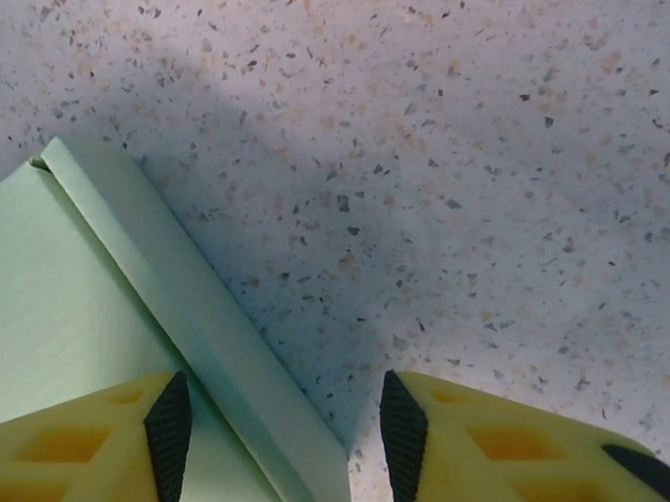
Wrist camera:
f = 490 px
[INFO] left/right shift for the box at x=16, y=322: left 5.4 cm
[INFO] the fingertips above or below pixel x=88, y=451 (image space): above
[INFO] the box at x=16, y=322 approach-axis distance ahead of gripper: 0.9 cm
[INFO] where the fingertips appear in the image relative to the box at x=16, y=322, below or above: below
